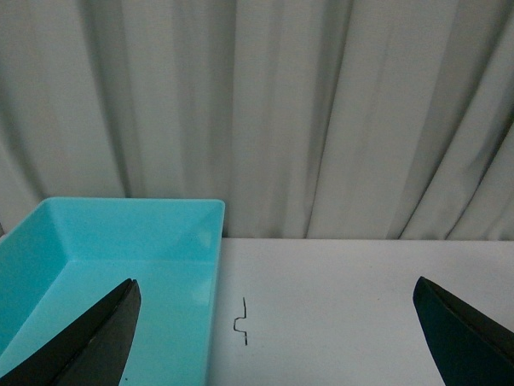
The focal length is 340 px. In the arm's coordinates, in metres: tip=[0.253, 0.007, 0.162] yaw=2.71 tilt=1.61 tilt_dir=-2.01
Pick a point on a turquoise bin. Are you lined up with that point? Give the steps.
Turquoise bin: at (79, 290)
Spot straight below the gripper: below the image
Offset right in the image ≈ -0.213 m
Offset up in the image ≈ 0.265 m
Image right, in the arm's axes = (cos(yaw), sin(yaw)) = (cos(2.71), sin(2.71)) = (-0.908, 0.418)
Image up, in the arm's axes = (-sin(yaw), cos(yaw)) = (-0.418, -0.908)
Move = offset right × image right + offset up × image up = -0.213 × (-0.908, 0.418) + 0.265 × (-0.418, -0.908) = (0.083, -0.330) m
Goal = tip + move = (0.253, 0.007) + (0.083, -0.330) = (0.336, -0.323) m
Length of the move = √(0.083² + (-0.330)²) = 0.340 m
Lined up (within 0.02 m)? 0.340 ≥ 0.02, so no
